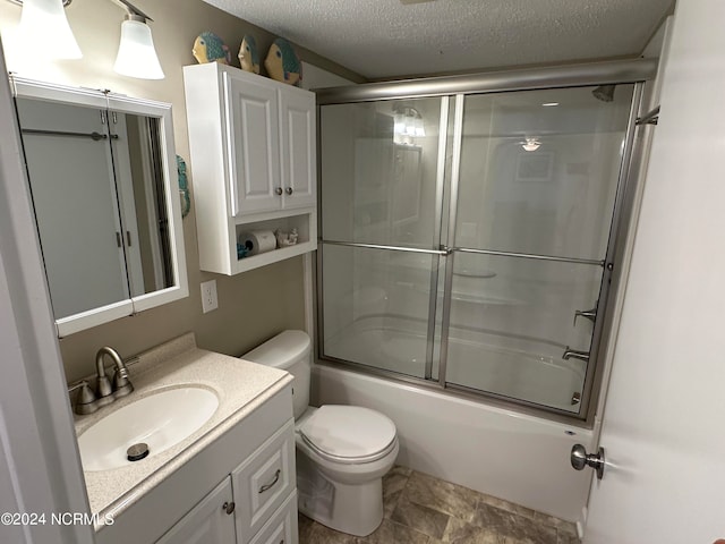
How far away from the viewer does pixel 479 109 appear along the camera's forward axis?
7.03 feet

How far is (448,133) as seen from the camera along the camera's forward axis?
198 centimetres

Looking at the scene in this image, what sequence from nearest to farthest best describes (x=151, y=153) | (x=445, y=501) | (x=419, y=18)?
(x=151, y=153) < (x=419, y=18) < (x=445, y=501)

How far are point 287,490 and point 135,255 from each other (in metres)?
1.00

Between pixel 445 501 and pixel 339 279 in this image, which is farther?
pixel 339 279

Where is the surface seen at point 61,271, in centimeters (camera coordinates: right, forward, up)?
(-85, 112, 0)

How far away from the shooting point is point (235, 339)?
1.85 m

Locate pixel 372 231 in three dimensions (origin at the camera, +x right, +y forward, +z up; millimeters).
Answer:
(62, 2543, 260)

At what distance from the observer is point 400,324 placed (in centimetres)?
279

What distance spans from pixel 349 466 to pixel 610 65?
1.95m

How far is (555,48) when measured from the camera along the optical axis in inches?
77.6

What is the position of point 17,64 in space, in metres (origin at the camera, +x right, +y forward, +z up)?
(-0.88, 1.01, 0.53)

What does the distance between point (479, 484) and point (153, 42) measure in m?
2.42

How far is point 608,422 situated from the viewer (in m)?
0.93

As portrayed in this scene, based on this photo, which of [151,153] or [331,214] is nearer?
[151,153]

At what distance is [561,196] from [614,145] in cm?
37

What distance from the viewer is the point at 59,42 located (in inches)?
40.4

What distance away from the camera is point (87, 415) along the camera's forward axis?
3.87 feet

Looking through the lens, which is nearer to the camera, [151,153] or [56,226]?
[56,226]

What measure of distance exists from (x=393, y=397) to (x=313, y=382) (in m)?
0.55

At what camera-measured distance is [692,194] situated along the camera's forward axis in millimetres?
566

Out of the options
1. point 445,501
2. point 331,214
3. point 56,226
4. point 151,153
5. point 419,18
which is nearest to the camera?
point 56,226

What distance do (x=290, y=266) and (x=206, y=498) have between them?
50.6 inches
